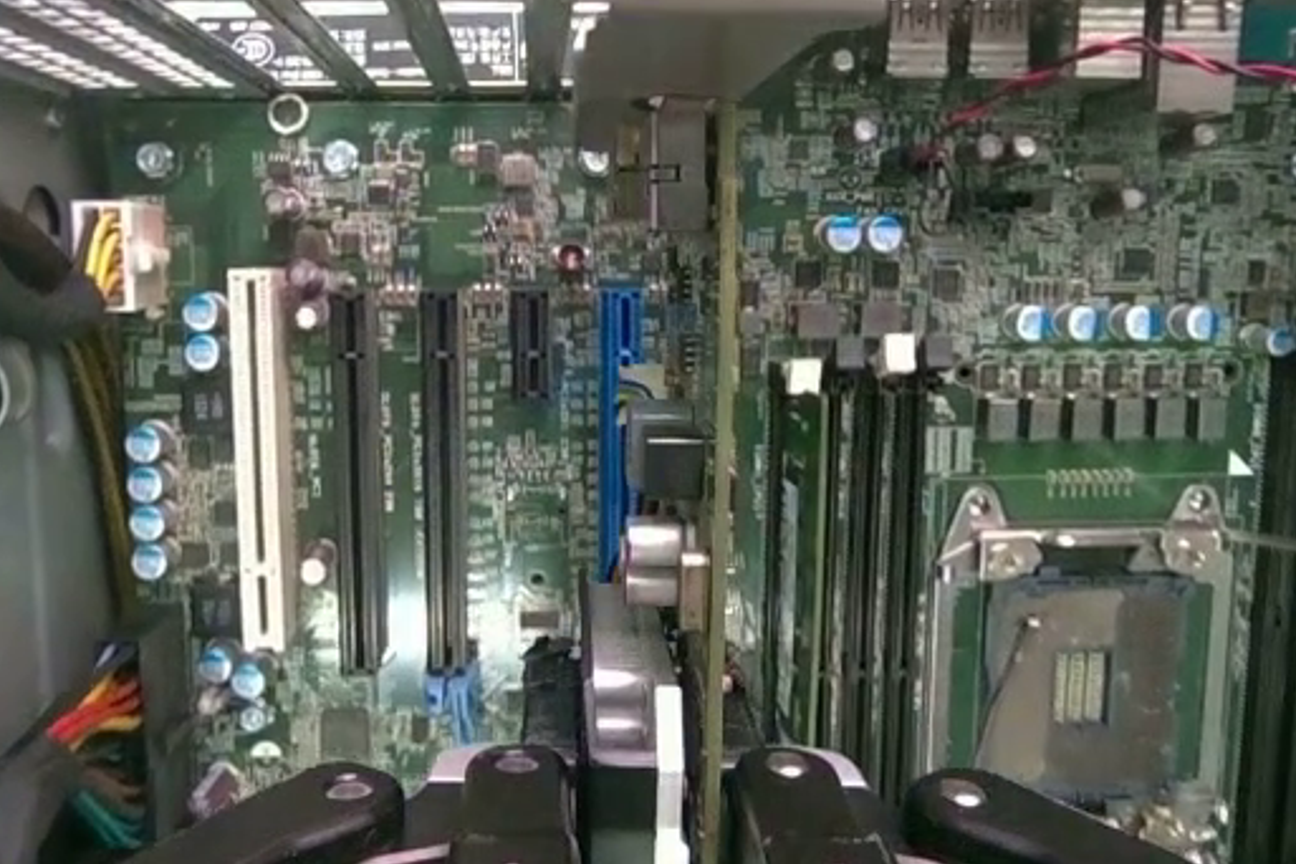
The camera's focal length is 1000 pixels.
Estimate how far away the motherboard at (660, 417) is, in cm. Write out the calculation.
Physical span ≈ 27.3 cm
Opposite edges: (128, 394), (1264, 445)
Span in the image = √((1264 − 128)² + (445 − 394)²) = 1137 px
Depth = focal length × physical span ÷ span in the image = 1000 × 27.3 ÷ 1137 = 24.0 cm
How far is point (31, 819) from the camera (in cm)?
17.8
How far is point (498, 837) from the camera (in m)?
0.090
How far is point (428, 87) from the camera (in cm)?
21.9
